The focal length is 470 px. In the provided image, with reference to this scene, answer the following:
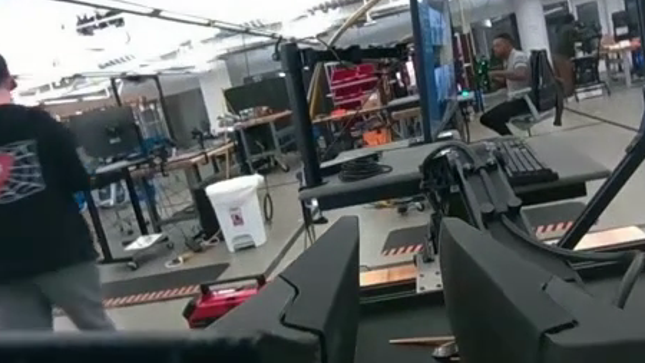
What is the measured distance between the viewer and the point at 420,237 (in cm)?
344.7

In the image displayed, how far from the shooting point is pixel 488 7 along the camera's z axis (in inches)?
199.97

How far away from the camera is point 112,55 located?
5.327 m

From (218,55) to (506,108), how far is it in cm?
330.4

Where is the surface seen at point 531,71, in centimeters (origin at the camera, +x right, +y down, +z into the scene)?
(217.4, -114.8, 461.6)

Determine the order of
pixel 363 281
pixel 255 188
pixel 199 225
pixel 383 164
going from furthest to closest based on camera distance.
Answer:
pixel 199 225, pixel 255 188, pixel 383 164, pixel 363 281

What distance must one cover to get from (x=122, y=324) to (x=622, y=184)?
10.510ft

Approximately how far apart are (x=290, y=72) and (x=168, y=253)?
358.7cm

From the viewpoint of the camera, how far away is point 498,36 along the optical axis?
5.042 meters

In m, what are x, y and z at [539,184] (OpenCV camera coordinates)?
(0.522, 0.007, 1.077)

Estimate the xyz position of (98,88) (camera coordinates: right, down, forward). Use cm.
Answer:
(-250.2, -105.0, 533.0)

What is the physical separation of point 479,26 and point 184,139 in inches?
143.97

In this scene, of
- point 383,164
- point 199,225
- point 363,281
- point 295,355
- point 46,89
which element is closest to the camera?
point 295,355

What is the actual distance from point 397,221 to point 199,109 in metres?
2.905

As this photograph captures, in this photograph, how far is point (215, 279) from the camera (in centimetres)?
356.7

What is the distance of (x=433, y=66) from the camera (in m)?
1.164

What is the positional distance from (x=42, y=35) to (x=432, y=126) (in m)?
5.396

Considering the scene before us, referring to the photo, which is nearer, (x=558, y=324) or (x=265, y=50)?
(x=558, y=324)

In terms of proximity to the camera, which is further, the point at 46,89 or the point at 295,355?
the point at 46,89

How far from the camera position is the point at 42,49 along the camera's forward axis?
515.6 centimetres

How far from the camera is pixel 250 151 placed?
5.667m

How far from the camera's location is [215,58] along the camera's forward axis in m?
5.471
